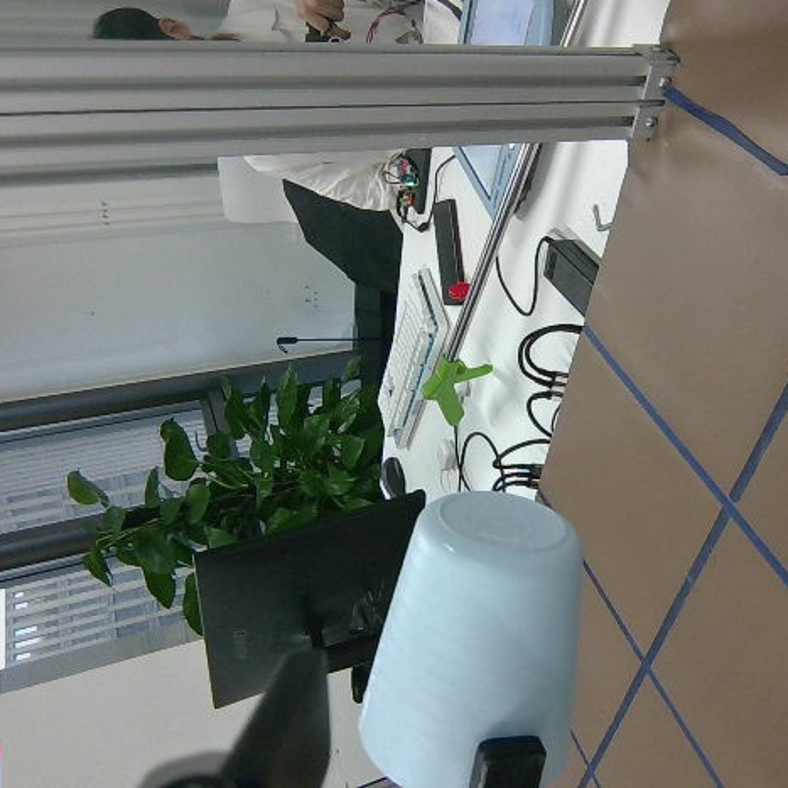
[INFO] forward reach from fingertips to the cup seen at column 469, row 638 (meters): 0.09
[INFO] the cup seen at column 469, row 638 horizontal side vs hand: left
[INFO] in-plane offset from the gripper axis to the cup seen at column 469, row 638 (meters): left 0.02, then down 0.04
